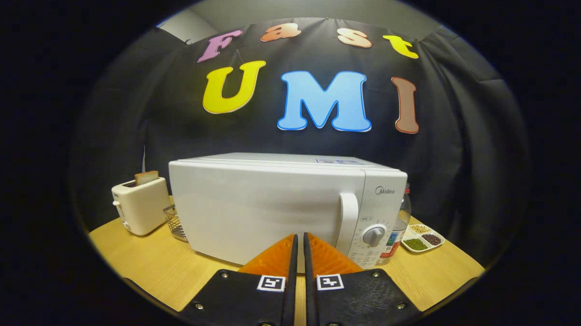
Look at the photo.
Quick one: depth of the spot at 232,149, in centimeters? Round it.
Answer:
Close to 61 cm.
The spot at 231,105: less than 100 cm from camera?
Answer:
Yes.
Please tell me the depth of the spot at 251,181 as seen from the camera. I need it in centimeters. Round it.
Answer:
That's 20 cm.
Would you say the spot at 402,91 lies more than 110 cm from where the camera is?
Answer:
No.
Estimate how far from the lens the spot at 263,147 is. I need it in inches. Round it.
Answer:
I'd say 23 in.
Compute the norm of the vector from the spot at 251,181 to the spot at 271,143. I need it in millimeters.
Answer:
399 mm
